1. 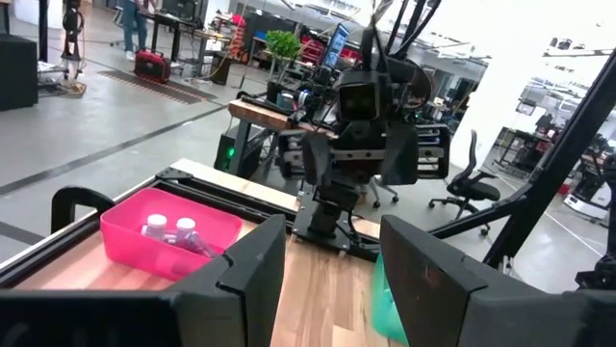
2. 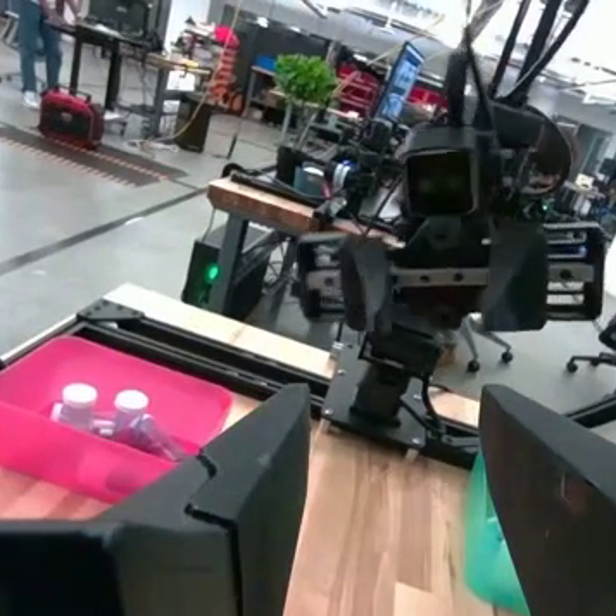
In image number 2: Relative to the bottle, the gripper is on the right.
